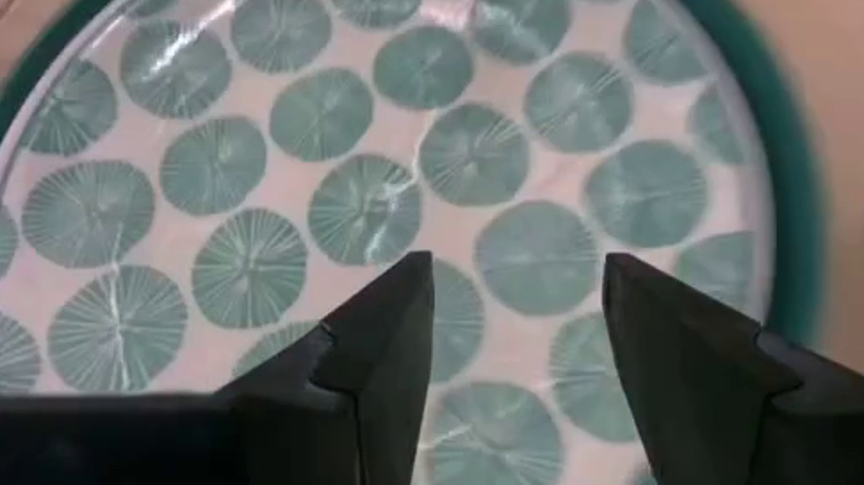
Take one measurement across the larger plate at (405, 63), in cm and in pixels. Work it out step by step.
Real size ≈ 24.1 cm
Edges: (8, 86), (817, 253)
Size in the image = sqrt((817 - 8)^2 + (253 - 86)^2) = 826 px
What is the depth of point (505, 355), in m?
0.148
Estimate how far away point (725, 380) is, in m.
0.065
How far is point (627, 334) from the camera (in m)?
0.093
